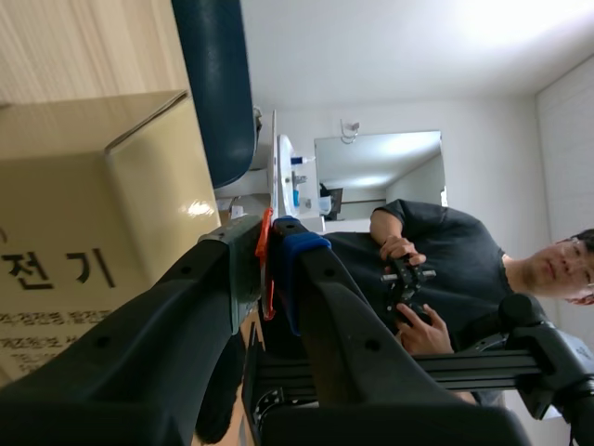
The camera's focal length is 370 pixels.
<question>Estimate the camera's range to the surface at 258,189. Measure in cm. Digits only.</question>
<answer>257.0</answer>
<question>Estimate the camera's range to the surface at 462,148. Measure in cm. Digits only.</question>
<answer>262.0</answer>
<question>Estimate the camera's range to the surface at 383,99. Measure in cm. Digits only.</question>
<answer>259.8</answer>
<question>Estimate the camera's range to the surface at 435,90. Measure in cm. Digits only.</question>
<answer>247.6</answer>
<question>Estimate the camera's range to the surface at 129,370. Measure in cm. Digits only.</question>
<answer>6.0</answer>
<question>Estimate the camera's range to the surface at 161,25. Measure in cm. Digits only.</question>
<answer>42.5</answer>
